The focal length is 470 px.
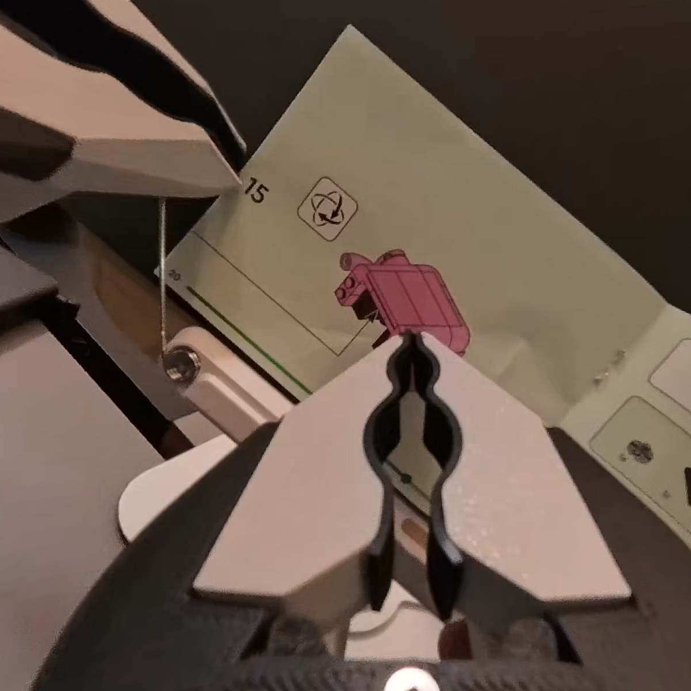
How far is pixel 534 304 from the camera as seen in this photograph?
137 mm

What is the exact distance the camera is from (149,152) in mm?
123

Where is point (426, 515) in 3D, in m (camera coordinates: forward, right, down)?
(0.142, 0.027, 0.055)

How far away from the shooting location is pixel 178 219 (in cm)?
16.1

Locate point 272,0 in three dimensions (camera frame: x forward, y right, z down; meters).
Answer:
(0.157, -0.020, -0.105)

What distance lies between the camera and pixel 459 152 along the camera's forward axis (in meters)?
0.144

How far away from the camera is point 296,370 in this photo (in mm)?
151

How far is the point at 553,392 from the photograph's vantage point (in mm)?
134

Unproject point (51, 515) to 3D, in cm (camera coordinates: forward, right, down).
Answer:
(23.9, -13.5, 8.2)

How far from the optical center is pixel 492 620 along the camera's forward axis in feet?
0.215

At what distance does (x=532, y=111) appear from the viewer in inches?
5.53

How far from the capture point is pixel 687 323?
127 millimetres
